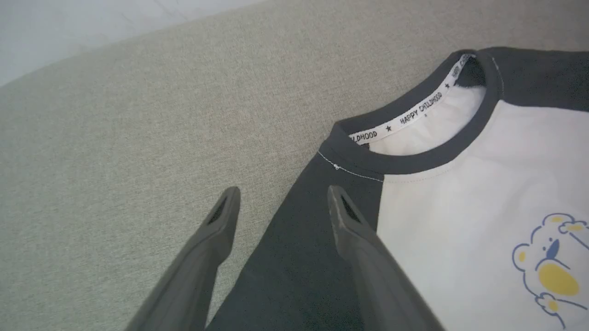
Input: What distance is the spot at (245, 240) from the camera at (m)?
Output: ~0.164 m.
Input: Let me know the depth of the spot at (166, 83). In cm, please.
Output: ~22.7 cm.
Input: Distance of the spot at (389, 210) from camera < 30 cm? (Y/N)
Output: Y.
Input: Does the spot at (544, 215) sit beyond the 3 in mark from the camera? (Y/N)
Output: Y.
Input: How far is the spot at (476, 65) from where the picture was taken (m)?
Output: ~0.190 m.
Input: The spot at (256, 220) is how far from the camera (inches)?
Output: ~6.6 in.
